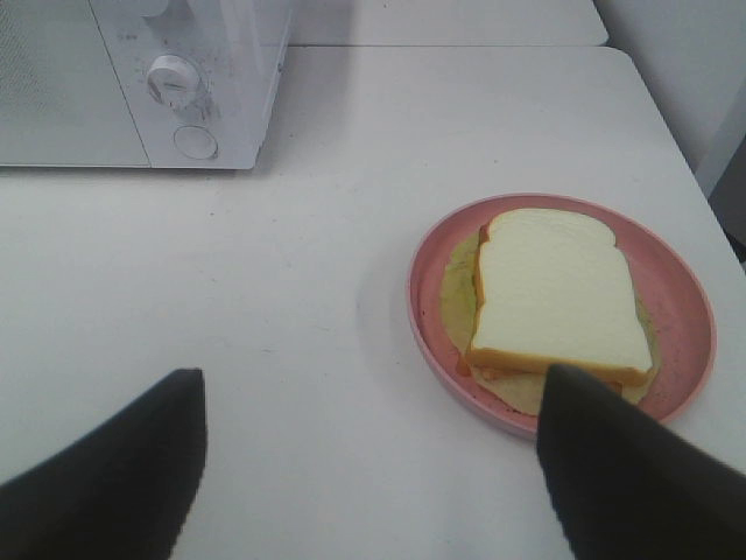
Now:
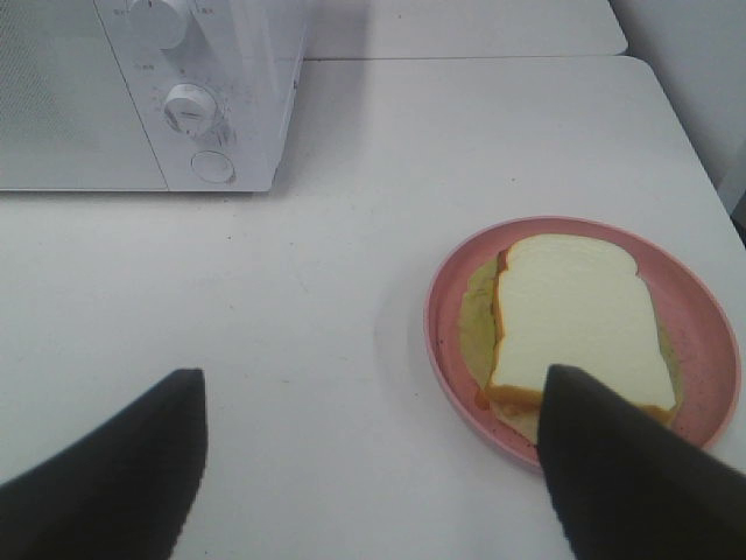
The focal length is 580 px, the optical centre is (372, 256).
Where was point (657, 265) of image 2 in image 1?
[635, 240]
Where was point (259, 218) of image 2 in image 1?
[242, 195]
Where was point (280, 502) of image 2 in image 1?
[260, 465]
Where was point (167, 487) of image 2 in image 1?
on the gripper
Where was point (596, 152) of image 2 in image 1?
[576, 135]
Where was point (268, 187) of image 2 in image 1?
[251, 164]
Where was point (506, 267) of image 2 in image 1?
[487, 239]
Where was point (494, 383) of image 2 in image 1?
[474, 346]
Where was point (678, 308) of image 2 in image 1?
[656, 281]
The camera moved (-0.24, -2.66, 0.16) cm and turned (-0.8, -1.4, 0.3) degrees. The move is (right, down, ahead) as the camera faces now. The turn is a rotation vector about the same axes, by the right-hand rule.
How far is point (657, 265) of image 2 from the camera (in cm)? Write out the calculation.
Same point in image 1: (635, 240)
Lens distortion: small
Without the rotation = (635, 240) rotated by (0.8, 1.4, -0.3) degrees = (652, 230)
Shift in y = 230 - 265 = -35 px
Pixels from centre = 230 - 256 = -26 px
Depth = (focal length * move down - pixels from centre * move ahead) / shift = (580 * (-2.66) - (-26) * 0.16) / (-35) = (-1542.8 - (-4.16)) / (-35) = -1538.64 / (-35) = 44.0 cm
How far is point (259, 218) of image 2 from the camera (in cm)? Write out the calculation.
Same point in image 1: (242, 195)
Lens distortion: small
Without the rotation = (242, 195) rotated by (0.8, 1.4, -0.3) degrees = (256, 188)
Shift in y = 188 - 218 = -30 px
Pixels from centre = 188 - 256 = -68 px
Depth = (focal length * move down - pixels from centre * move ahead) / shift = (580 * (-2.66) - (-68) * 0.16) / (-30) = (-1542.8 - (-10.88)) / (-30) = -1531.92 / (-30) = 51.1 cm
